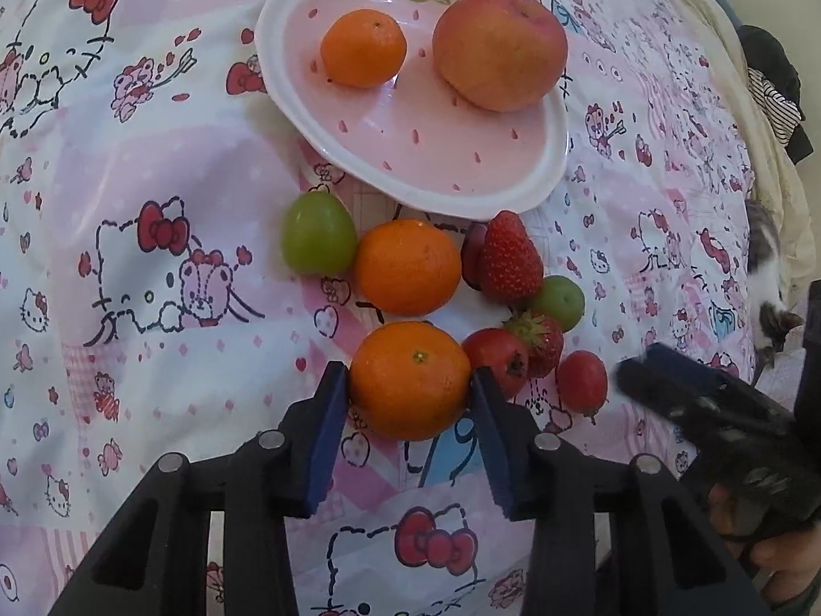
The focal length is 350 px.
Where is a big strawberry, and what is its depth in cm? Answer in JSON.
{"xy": [506, 259], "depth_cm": 15.3}
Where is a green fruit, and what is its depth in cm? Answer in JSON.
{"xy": [319, 232], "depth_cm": 12.7}
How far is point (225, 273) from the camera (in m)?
0.126
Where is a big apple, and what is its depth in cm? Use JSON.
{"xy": [500, 49], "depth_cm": 14.5}
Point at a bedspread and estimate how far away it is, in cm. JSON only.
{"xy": [121, 205], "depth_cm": 9.8}
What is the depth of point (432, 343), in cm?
11.4
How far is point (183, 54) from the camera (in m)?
0.121
